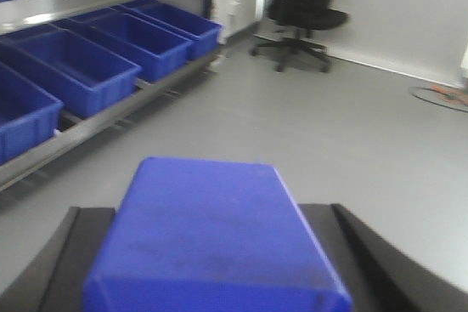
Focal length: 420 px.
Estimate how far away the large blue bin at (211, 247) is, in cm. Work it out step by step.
True span ≈ 4.2 cm
Endpoints: (101, 247), (320, 247)
Span in the image = 320 - 101 = 219 px
Distance from the camera = focal length · true span / span in the image = 420 · 4.2 / 219 = 8.1 cm
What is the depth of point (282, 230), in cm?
8.6
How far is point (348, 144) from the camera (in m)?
2.244
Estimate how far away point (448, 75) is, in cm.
314.6
